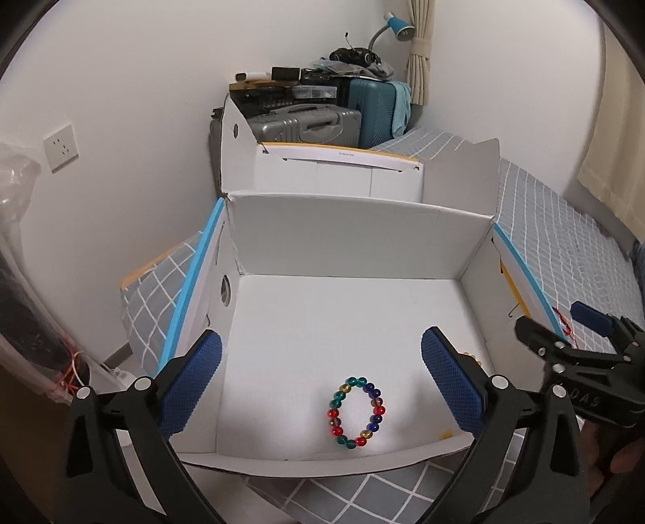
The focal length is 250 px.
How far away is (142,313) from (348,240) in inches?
11.69

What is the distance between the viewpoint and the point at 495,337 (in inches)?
10.00

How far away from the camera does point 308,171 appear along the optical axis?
1.483 feet

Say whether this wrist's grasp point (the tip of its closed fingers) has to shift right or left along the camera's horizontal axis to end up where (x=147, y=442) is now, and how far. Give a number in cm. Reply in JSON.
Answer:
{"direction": "left", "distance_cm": 4.4}

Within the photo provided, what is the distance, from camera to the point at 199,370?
0.084 m

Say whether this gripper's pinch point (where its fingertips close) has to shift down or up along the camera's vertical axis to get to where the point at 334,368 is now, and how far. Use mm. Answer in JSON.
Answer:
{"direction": "down", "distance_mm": 73}

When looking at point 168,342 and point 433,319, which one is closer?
point 168,342

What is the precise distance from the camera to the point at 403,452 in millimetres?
168

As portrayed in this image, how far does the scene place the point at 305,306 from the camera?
296 mm

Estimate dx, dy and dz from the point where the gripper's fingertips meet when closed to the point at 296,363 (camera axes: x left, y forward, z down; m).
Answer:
(0.025, 0.114, 0.068)

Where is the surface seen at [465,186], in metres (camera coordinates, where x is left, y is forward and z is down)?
(-0.233, 0.337, -0.127)

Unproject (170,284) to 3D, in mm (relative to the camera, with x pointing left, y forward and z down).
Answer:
(210, 301, 27)

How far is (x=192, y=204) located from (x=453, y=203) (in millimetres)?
736

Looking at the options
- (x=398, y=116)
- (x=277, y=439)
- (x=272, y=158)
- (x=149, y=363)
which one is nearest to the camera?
(x=277, y=439)

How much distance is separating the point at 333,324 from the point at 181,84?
2.334 ft

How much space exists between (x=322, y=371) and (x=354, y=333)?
6.0 cm

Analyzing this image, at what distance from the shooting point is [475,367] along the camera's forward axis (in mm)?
72

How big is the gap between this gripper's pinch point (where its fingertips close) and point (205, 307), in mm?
109

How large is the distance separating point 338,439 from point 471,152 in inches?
17.01

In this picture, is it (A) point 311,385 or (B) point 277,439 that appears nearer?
(B) point 277,439

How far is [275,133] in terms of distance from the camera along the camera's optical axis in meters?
0.512

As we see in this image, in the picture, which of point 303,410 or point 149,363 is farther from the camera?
point 149,363

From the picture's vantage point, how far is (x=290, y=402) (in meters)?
0.215

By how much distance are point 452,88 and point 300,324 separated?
1247 millimetres

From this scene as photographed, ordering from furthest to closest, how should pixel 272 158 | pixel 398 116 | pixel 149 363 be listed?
pixel 398 116 → pixel 272 158 → pixel 149 363

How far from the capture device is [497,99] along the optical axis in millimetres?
721

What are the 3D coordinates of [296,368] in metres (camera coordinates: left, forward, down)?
(0.025, 0.241, 0.107)
